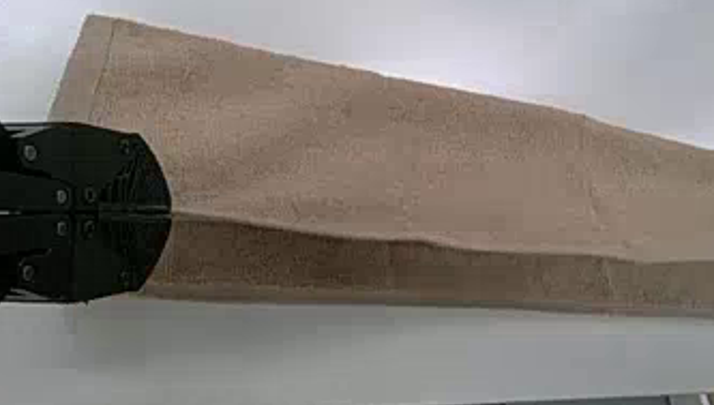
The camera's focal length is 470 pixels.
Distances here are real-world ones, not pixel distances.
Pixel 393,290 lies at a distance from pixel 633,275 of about twenty-two centimetres.
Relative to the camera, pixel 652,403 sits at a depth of one hundred fifty centimetres.
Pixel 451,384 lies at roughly twenty-nine centimetres from the camera.
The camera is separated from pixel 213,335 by twenty-four centimetres.
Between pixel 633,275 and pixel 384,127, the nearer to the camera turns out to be pixel 384,127.
